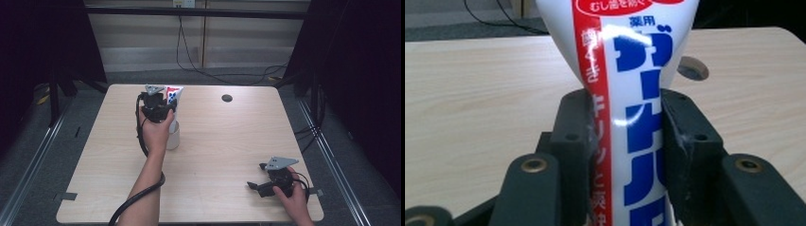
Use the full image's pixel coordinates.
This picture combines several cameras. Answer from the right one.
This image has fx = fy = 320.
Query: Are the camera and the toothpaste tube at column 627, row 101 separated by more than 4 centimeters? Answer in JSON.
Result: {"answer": true}
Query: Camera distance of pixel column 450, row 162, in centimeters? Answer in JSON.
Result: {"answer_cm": 26.9}
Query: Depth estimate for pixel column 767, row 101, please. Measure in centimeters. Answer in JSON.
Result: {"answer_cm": 40.4}
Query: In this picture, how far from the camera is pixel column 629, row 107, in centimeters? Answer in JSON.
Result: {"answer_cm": 8.7}
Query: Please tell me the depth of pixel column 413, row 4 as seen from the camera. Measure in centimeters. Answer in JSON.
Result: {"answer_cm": 120.9}
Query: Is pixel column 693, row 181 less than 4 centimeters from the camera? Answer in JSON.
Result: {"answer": false}
